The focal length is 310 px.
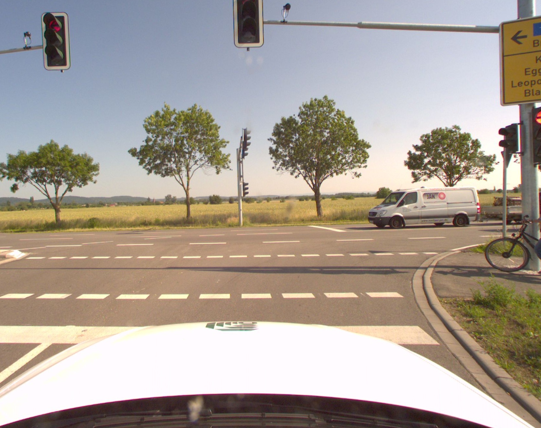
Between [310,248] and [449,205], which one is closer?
[310,248]

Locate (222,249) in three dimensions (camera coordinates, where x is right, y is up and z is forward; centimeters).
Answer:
(-171, -119, 1078)

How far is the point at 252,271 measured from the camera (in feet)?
23.6

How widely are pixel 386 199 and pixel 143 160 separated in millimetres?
22355

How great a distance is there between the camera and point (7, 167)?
1081 inches

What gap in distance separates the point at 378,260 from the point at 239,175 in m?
17.6

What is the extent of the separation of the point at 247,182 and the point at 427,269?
18779mm

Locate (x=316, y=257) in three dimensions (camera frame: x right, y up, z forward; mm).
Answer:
(1214, -1186, 9051)

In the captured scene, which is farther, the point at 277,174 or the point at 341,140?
the point at 277,174

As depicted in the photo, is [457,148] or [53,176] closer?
[53,176]

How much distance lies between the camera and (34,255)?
30.8 ft

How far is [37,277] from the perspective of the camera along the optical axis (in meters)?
6.22

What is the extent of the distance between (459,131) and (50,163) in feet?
137

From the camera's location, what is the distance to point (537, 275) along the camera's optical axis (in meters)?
7.16

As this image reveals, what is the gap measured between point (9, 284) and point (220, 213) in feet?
116

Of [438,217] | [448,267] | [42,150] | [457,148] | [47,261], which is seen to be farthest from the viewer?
[457,148]

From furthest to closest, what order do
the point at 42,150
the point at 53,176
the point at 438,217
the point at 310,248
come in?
the point at 53,176, the point at 42,150, the point at 438,217, the point at 310,248

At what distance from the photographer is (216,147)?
30.0 metres

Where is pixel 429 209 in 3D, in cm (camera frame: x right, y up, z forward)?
(875, 29, 1911)

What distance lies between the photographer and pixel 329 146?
111ft

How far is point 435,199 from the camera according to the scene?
19172 mm

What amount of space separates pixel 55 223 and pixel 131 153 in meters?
11.4

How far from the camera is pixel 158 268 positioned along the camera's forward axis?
7.34m
